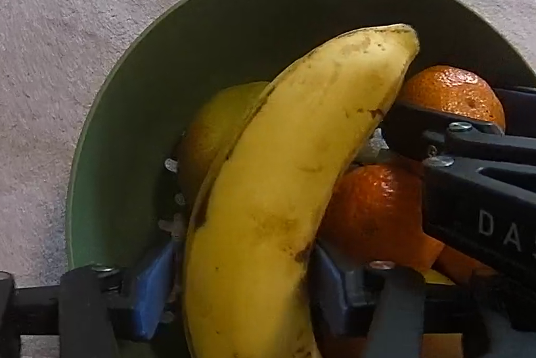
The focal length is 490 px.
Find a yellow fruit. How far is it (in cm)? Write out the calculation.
Location: (218, 118)
Edges: (179, 181), (240, 85)
Apparent span = sqrt((240 - 179)**2 + (181 - 85)**2) = 114 px
True span ~ 4.4 cm
Depth = focal length * true span / apparent span = 490 * 4.4 / 114 = 18.9 cm
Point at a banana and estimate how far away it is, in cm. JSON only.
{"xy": [258, 210], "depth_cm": 12.7}
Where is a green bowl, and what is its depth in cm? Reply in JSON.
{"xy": [251, 23], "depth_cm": 18.4}
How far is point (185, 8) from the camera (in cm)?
16.3
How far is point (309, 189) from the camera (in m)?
0.130
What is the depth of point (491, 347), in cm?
6.6
